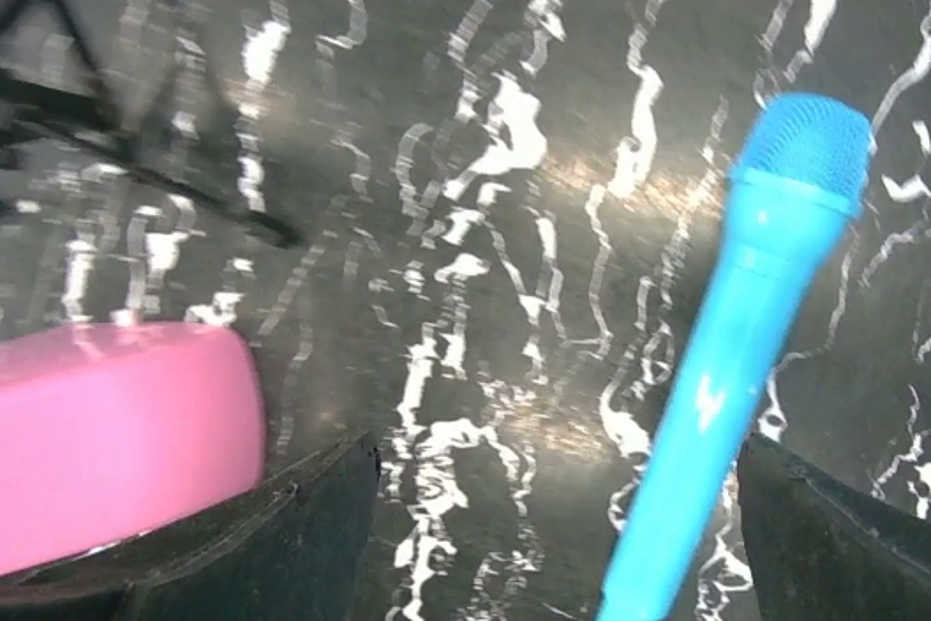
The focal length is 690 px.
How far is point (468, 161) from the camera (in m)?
0.30
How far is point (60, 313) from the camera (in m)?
0.36
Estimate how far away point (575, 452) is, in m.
0.32
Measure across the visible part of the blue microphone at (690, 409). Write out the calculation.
Real size ≈ 21.4 cm
Endpoints: (603, 593), (838, 103)
Apparent size = √((838 − 603)² + (593 − 103)²) = 543 px
